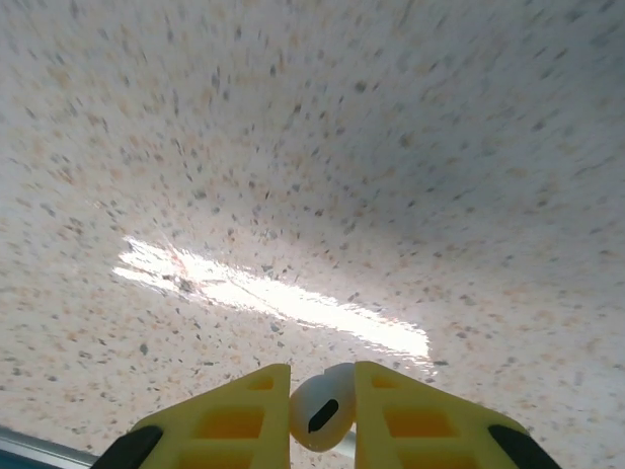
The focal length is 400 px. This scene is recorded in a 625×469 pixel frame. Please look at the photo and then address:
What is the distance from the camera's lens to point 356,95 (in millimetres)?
137

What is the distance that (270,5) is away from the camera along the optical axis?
133 millimetres

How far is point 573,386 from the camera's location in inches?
6.07

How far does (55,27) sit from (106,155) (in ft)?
0.152

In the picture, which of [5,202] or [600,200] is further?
[5,202]

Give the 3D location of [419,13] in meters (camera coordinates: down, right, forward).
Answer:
(-0.073, 0.035, 0.129)

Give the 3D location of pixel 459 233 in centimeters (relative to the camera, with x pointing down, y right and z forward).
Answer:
(0.0, 5.4, 14.5)

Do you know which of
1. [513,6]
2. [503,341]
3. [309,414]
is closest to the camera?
[309,414]

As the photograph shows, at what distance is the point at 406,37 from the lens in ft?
0.431

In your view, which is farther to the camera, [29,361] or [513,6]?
[29,361]

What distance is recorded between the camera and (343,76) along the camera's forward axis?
0.136 m

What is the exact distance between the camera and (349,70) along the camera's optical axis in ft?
0.444

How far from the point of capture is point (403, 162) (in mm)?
141

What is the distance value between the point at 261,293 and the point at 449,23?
0.116 metres

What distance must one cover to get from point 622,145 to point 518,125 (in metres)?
0.036

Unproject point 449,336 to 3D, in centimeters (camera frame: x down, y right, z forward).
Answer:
(4.0, 5.4, 15.4)

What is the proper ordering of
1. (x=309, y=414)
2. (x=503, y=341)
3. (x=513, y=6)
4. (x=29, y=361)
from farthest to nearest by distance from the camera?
(x=29, y=361) > (x=503, y=341) > (x=513, y=6) > (x=309, y=414)

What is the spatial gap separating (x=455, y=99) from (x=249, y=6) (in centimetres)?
7.6

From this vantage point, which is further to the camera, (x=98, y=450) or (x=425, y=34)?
(x=98, y=450)

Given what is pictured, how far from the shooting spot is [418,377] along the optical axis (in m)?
0.160

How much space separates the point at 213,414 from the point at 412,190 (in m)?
0.102

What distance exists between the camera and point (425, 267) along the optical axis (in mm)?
149

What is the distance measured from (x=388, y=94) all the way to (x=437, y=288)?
0.240ft
